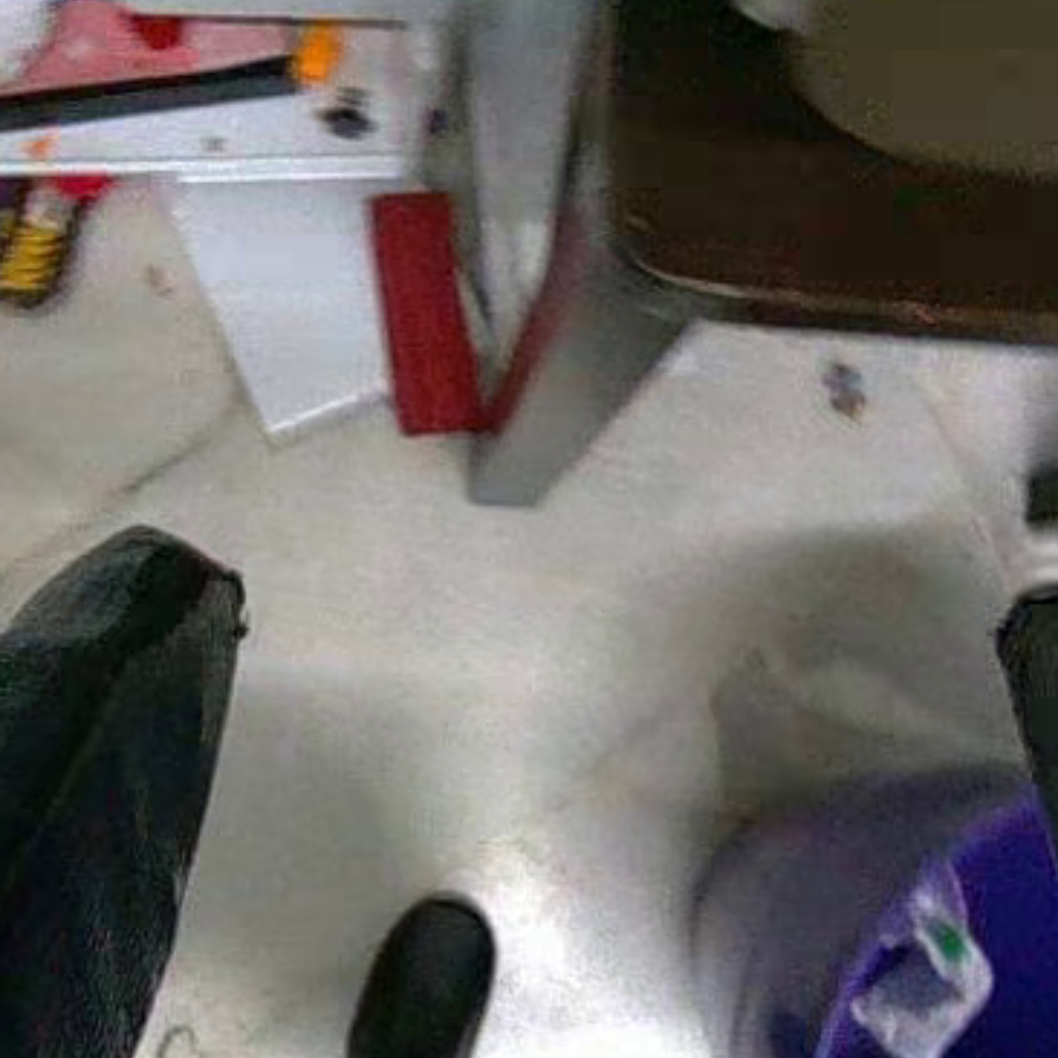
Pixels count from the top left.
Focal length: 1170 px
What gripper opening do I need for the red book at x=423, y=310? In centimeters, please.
Probably around 4.7 centimeters.

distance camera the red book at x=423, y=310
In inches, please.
Looks like 26.6 inches.

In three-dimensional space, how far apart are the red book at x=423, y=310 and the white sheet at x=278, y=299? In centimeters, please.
The distance is about 8.5 centimeters.

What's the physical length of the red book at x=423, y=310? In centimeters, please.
I make the red book at x=423, y=310 about 13.9 centimeters.

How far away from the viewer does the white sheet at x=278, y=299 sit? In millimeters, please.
Somewhere near 679 millimeters.

